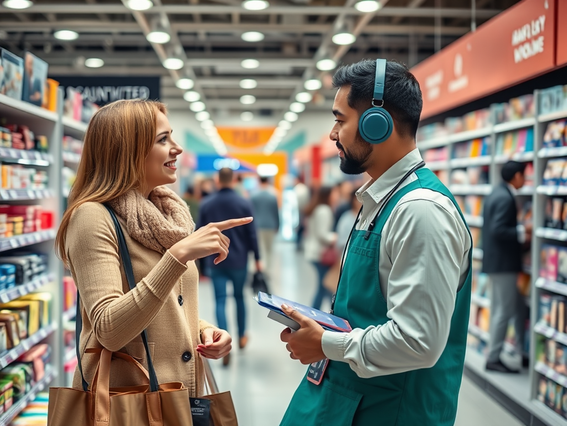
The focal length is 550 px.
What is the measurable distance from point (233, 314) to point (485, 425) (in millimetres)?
4307

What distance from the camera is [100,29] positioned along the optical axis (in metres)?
8.41

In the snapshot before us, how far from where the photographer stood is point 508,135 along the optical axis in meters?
5.17

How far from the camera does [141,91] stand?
6820 mm

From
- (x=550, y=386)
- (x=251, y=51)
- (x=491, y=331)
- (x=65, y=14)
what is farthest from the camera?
(x=251, y=51)

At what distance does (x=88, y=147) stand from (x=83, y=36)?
32.0 ft

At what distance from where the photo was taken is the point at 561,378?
379 cm

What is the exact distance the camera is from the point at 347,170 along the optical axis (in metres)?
1.70

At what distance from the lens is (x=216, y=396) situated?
5.71ft

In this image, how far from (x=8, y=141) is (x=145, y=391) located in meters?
2.21

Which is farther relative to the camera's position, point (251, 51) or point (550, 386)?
point (251, 51)

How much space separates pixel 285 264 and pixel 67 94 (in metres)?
9.42

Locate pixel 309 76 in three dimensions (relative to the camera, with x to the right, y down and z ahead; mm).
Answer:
(512, -2712, 10969)

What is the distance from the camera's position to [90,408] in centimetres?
160

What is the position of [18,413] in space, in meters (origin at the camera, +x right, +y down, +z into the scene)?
(-1.55, 1.17, 3.24)

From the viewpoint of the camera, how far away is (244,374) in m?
5.18

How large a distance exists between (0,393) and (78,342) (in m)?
1.54

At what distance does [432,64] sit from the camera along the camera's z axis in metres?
6.18

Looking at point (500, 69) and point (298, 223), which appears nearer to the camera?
point (500, 69)

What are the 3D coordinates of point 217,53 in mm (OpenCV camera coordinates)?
(-1341, -3254, 11281)

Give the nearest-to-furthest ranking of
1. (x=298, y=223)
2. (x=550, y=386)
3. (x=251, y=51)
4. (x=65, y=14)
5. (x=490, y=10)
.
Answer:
(x=550, y=386)
(x=490, y=10)
(x=65, y=14)
(x=251, y=51)
(x=298, y=223)

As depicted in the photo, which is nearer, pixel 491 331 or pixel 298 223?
pixel 491 331

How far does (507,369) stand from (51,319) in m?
3.86
